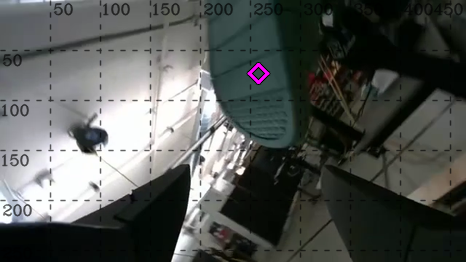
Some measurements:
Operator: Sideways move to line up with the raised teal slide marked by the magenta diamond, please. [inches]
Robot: right 0.3
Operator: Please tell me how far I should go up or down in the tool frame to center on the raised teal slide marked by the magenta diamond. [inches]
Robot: up 1.5
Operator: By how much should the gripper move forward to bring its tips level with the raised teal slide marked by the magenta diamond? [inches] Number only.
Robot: 3.1
